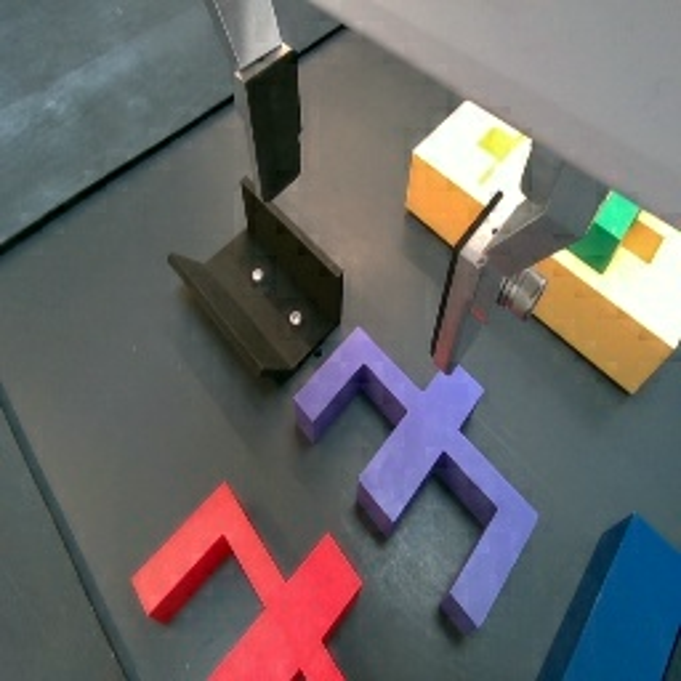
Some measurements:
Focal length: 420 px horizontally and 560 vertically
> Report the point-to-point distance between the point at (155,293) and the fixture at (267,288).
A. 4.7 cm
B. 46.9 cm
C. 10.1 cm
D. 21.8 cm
C. 10.1 cm
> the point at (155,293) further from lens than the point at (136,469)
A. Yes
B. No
A. Yes
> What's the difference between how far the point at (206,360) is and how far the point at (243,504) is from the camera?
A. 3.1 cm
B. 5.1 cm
B. 5.1 cm
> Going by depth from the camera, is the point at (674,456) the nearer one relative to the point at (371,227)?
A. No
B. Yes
B. Yes
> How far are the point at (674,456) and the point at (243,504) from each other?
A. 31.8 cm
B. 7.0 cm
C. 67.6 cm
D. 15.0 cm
A. 31.8 cm
